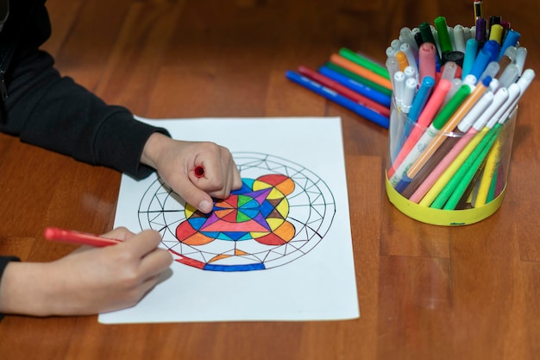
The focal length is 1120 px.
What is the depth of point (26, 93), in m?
1.12
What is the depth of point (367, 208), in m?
1.03
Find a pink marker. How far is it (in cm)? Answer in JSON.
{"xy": [422, 123], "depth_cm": 95.2}
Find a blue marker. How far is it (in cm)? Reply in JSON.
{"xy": [338, 98], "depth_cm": 116.7}
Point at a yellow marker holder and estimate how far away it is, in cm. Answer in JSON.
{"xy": [438, 212], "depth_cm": 99.1}
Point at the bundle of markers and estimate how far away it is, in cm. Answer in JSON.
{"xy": [454, 110], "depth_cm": 93.0}
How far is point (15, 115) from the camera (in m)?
1.12
